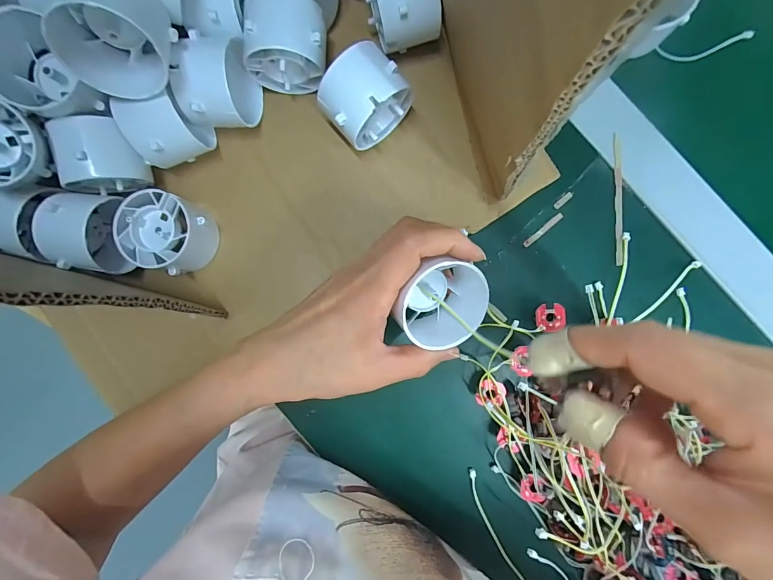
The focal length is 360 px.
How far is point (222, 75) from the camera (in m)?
0.207
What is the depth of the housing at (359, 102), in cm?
22.6
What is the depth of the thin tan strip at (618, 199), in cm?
25.1
